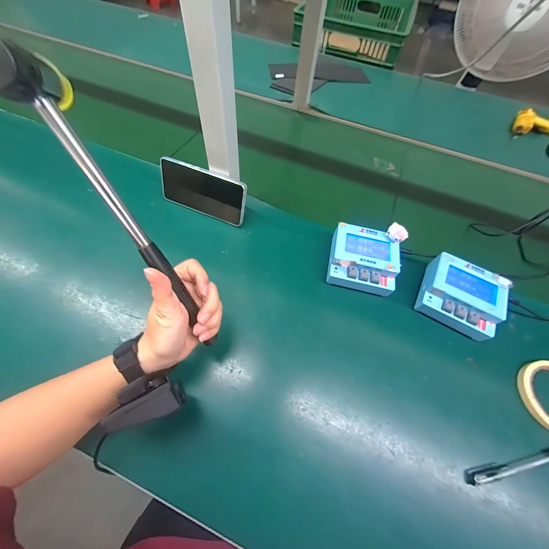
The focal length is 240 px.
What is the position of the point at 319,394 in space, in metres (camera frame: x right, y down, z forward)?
(0.060, 0.161, 0.321)

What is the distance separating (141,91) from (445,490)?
158.0 cm

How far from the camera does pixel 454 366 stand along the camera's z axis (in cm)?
34.1

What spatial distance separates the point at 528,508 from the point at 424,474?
114mm

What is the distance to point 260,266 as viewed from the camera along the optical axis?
40.5 centimetres

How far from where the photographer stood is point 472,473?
28.0 centimetres

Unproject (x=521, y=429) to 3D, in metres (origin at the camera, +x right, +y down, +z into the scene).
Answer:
(0.313, 0.197, 0.304)

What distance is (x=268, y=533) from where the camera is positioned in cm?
25.8

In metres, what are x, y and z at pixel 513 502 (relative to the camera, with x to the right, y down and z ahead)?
(0.267, 0.255, 0.269)

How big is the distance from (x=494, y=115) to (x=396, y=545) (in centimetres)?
112.7

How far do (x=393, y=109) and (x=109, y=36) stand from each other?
1550 mm

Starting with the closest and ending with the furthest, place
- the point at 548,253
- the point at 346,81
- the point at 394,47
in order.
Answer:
the point at 548,253 → the point at 346,81 → the point at 394,47

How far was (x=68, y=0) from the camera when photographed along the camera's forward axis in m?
1.21

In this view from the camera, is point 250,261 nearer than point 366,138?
Yes

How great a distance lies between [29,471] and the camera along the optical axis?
23.7 centimetres

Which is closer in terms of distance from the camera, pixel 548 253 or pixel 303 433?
pixel 303 433

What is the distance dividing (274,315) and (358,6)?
1844 millimetres

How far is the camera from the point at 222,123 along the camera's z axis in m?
0.34

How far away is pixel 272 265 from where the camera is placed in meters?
0.41

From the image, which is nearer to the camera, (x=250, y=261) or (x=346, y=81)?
(x=250, y=261)

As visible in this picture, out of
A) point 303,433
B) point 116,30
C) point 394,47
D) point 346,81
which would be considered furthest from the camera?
point 116,30

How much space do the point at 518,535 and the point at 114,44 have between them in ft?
7.06

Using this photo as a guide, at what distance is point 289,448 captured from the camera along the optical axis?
0.976 ft
